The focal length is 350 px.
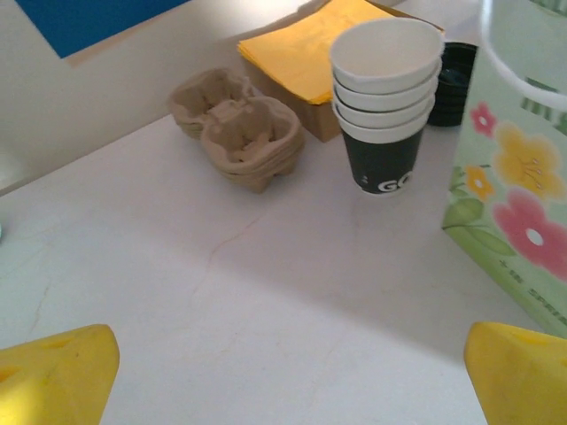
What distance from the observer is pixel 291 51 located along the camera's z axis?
493mm

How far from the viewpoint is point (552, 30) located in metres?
0.15

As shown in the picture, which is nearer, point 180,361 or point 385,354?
point 385,354

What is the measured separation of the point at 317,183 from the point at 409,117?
0.497 feet

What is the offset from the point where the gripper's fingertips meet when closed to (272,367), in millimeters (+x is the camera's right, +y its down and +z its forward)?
(-12, 101, 209)

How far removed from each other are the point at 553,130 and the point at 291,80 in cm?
33.0

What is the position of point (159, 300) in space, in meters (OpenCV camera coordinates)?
(-0.132, 0.094, 0.368)

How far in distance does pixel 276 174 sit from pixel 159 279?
183mm

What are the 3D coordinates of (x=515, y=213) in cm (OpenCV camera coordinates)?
(15.6, 0.1, 23.3)

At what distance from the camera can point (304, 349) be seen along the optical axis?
306 millimetres

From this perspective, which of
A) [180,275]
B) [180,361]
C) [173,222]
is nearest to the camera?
[180,361]

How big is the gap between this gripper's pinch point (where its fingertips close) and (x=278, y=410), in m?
0.23

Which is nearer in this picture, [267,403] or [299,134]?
[267,403]

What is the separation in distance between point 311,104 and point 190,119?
151 millimetres

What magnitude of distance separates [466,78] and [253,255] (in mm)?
322

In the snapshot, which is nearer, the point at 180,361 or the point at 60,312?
the point at 180,361

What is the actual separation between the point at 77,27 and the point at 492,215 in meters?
0.54

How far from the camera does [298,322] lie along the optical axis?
12.65 inches

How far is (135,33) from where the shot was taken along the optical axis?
19.68 inches

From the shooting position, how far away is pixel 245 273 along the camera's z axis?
36.4 centimetres

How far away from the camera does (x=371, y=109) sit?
0.28 metres

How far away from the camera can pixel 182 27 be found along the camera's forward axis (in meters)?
0.52

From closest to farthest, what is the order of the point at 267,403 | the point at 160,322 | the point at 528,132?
the point at 528,132 < the point at 267,403 < the point at 160,322

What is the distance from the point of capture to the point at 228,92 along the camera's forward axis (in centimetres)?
48.4

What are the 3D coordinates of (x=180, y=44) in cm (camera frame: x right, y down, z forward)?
(-16.1, -26.0, 53.7)

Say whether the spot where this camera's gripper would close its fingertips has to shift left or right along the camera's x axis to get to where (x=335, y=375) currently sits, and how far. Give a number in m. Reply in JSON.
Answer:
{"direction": "right", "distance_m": 0.041}

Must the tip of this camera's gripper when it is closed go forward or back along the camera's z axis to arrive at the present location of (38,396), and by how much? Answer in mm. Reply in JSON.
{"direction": "back", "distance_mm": 27}
